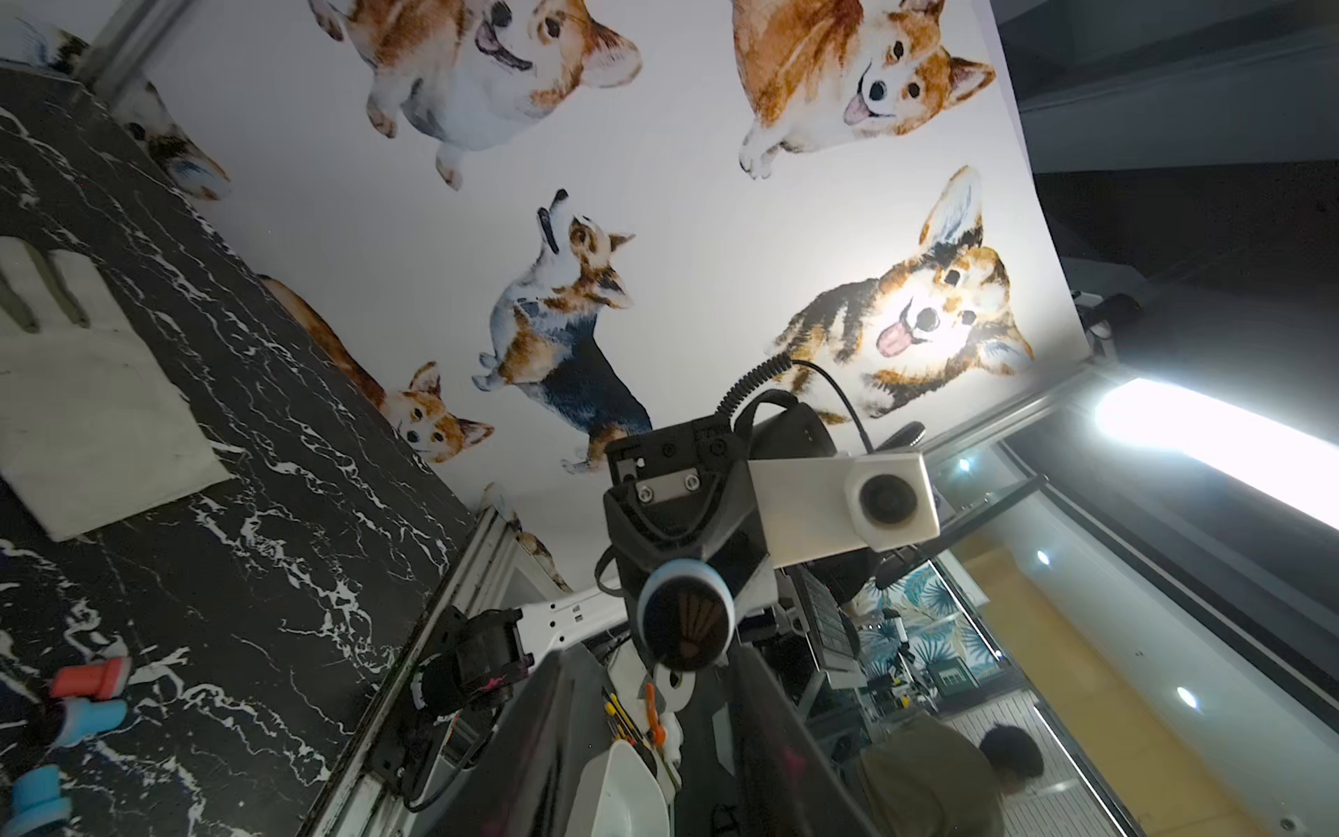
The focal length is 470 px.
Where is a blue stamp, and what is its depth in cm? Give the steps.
Location: (685, 615)
Endpoints: (639, 641), (729, 590)
Apparent span = √((729 - 639)² + (641 - 590)²) = 103 px
Actual span ≈ 3.1 cm
Distance = focal length · actual span / apparent span = 470 · 3.1 / 103 = 14.1 cm
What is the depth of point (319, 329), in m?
0.702
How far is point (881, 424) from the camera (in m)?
0.706
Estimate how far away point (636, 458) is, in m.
0.235
